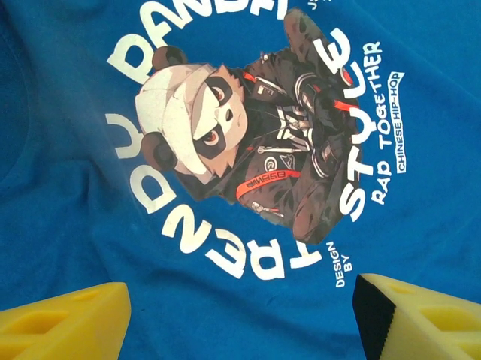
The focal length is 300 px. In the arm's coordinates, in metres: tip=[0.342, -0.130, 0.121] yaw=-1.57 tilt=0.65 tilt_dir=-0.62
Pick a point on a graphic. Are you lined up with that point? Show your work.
Graphic: at (256, 136)
Where the gripper would land if lowered vertically: (177, 245)
Error right in the image ≈ 0.058 m
Error up in the image ≈ 0.074 m
Image right, in the arm's axes = (cos(yaw), sin(yaw)) = (cos(-1.57), sin(-1.57)) = (0.001, -1.000)
Image up, in the arm's axes = (-sin(yaw), cos(yaw)) = (1.000, 0.001)
Move = error right · image right + error up · image up = 0.058 · (0.001, -1.000) + 0.074 · (1.000, 0.001) = (0.074, -0.058) m
Target = tip + move = (0.342, -0.130) + (0.074, -0.058) = (0.416, -0.188) m
Length of the move = √(0.074² + (-0.058)²) = 0.094 m
Lined up (within 0.02 m)? 0.094 ≥ 0.02, so no
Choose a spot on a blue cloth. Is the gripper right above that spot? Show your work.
Blue cloth: at (77, 230)
Where the gripper would land if lowered vertically: (177, 245)
Error right in the image ≈ -0.056 m
Error up in the image ≈ 0.013 m
Image right, in the arm's axes = (cos(yaw), sin(yaw)) = (cos(-1.57), sin(-1.57)) = (0.001, -1.000)
Image up, in the arm's axes = (-sin(yaw), cos(yaw)) = (1.000, 0.001)
Move = error right · image right + error up · image up = -0.056 · (0.001, -1.000) + 0.013 · (1.000, 0.001) = (0.013, 0.056) m
Target = tip + move = (0.342, -0.130) + (0.013, 0.056) = (0.355, -0.074) m
Length of the move = √(0.013² + 0.056²) = 0.057 m
Lined up (within 0.02 m)? 0.057 ≥ 0.02, so no
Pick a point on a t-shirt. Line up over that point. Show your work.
T-shirt: at (234, 189)
Where the gripper would land if lowered vertically: (177, 245)
Error right in the image ≈ 0.041 m
Error up in the image ≈ 0.036 m
Image right, in the arm's axes = (cos(yaw), sin(yaw)) = (cos(-1.57), sin(-1.57)) = (0.001, -1.000)
Image up, in the arm's axes = (-sin(yaw), cos(yaw)) = (1.000, 0.001)
Move = error right · image right + error up · image up = 0.041 · (0.001, -1.000) + 0.036 · (1.000, 0.001) = (0.036, -0.041) m
Target = tip + move = (0.342, -0.130) + (0.036, -0.041) = (0.378, -0.171) m
Length of the move = √(0.036² + (-0.041)²) = 0.055 m
Lined up to begin with (within 0.02 m)? 0.055 ≥ 0.02, so no
